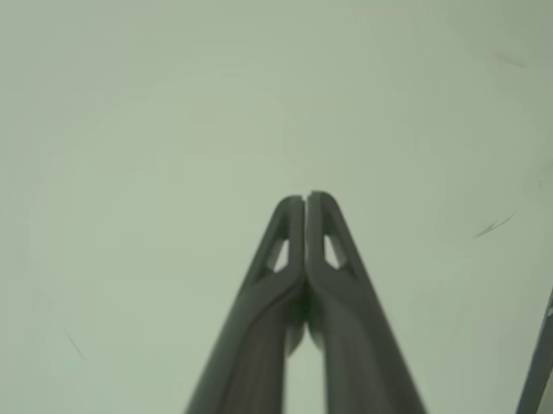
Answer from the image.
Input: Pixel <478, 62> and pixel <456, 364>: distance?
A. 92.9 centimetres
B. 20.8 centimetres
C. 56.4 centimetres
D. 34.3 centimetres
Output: C
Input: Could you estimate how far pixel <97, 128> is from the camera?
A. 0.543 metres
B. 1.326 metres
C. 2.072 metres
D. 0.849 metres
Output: A
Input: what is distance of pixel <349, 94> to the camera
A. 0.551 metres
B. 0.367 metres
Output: A
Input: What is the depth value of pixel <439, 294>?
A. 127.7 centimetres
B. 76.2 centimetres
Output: B
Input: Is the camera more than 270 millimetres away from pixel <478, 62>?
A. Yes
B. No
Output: A
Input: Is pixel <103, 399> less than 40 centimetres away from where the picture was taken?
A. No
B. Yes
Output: A
